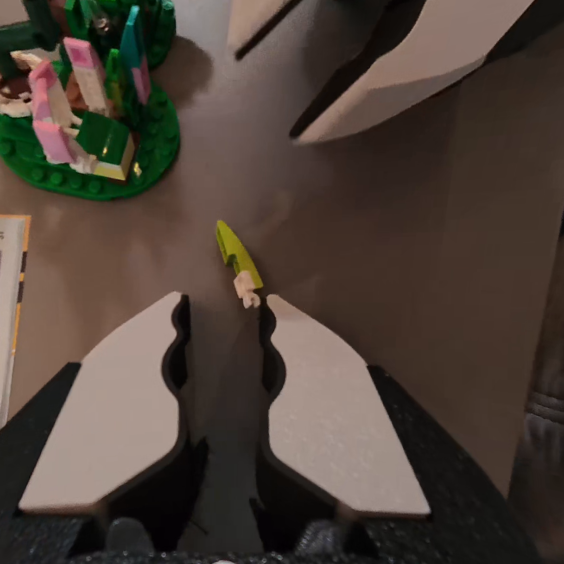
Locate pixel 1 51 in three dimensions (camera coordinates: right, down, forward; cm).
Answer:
(-9.8, -7.8, 12.5)

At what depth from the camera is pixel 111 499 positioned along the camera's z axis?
0.06 m

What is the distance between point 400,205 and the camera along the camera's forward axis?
0.589 ft

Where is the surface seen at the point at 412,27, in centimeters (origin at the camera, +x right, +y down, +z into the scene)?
(3.0, -6.1, 10.9)

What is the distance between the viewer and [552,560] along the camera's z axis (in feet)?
0.56

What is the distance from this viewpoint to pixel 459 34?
115mm

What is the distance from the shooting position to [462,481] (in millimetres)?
69

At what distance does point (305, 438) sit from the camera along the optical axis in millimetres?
73

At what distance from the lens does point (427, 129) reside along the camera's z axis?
195 mm

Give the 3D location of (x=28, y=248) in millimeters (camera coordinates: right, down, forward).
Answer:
(-105, -13, 140)

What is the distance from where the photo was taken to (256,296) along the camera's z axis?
142mm

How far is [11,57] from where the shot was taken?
13.0 cm

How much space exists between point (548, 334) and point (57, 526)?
0.27 m
